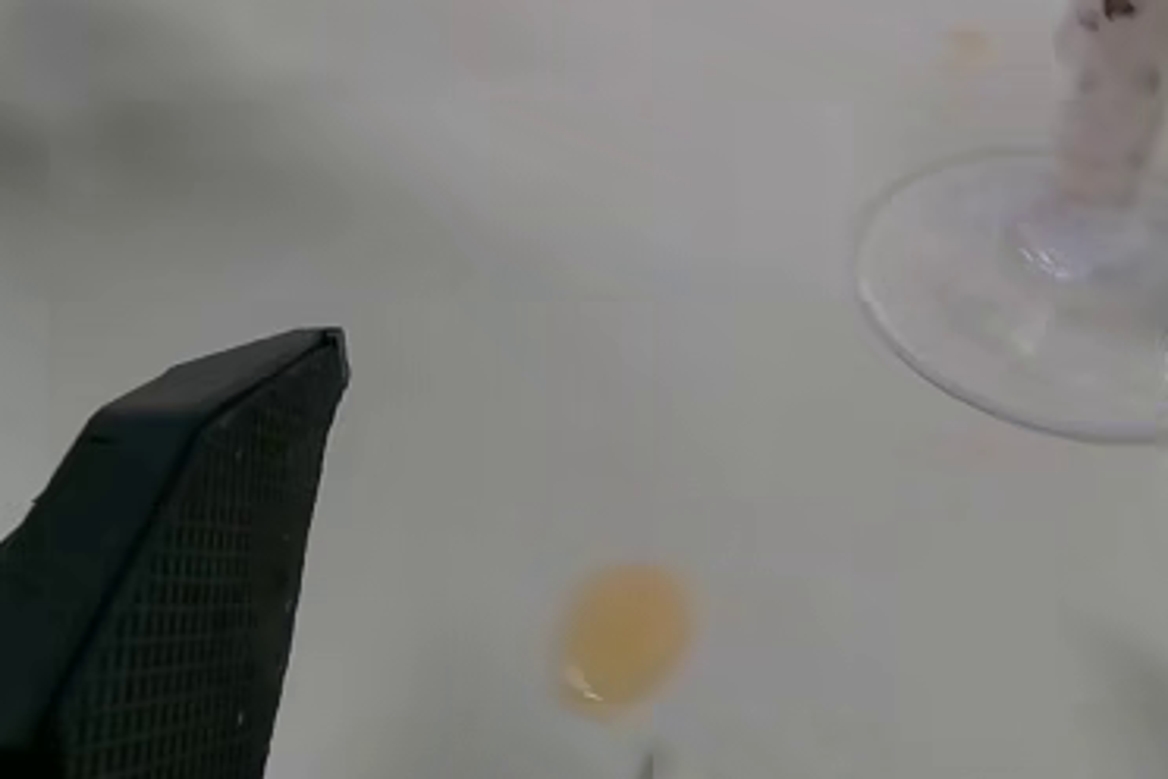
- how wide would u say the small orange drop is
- 16 mm
